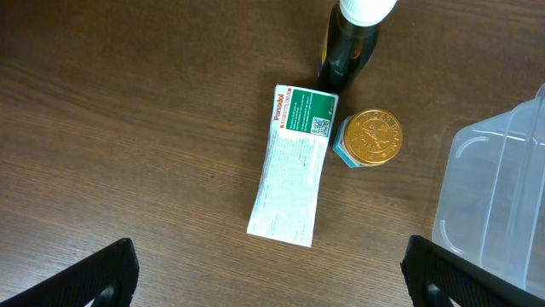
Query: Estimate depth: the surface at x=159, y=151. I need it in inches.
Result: 10.0 inches
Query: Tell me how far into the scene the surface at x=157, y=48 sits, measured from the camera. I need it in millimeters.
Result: 262 millimeters
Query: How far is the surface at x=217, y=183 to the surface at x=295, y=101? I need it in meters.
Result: 0.100 meters
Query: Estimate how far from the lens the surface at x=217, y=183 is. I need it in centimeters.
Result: 24.7 centimeters
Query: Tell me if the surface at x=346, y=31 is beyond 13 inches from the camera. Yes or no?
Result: No
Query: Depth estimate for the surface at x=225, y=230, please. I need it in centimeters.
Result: 24.3 centimeters
